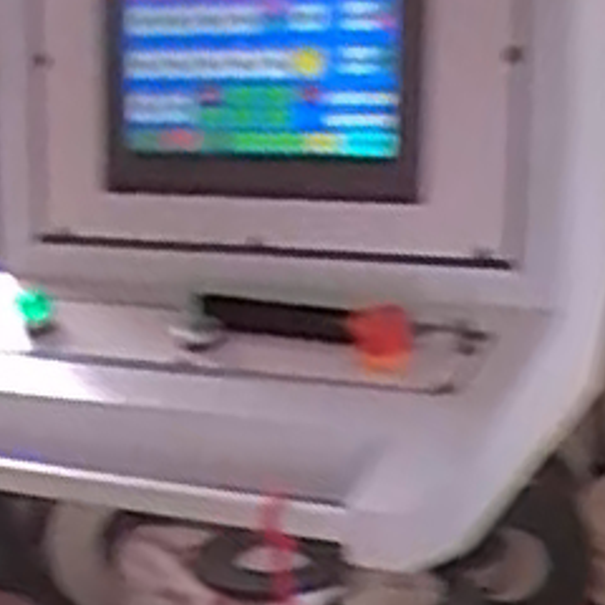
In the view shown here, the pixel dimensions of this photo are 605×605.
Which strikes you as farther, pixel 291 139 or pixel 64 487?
pixel 291 139

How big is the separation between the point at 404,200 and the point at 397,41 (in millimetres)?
108

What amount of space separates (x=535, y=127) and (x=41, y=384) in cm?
39.2

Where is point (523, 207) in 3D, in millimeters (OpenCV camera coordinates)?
(150, -64, 1030)

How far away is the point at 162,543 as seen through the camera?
8.920 ft

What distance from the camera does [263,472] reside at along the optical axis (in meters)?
0.960

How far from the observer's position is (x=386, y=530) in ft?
2.826

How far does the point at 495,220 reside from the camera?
1.034 metres

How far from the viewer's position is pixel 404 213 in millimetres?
1056

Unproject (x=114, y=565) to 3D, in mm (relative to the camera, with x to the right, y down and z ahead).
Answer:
(-358, 502, 2809)

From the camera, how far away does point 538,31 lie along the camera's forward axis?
3.262 ft

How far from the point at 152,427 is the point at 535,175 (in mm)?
312

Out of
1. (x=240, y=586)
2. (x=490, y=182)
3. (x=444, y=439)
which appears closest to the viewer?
(x=444, y=439)

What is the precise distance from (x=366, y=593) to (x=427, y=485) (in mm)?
1811

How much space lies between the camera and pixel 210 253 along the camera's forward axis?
1.134 metres

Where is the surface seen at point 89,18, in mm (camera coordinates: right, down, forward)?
(-159, -210, 1126)

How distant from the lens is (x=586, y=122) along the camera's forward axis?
1035mm

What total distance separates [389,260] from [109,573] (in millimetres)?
1888

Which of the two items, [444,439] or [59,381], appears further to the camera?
[59,381]

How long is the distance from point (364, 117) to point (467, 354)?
181 mm

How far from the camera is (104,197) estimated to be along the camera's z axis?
115.2 cm

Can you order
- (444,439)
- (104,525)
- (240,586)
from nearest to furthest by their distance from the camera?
(444,439), (240,586), (104,525)

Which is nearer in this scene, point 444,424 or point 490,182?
point 444,424
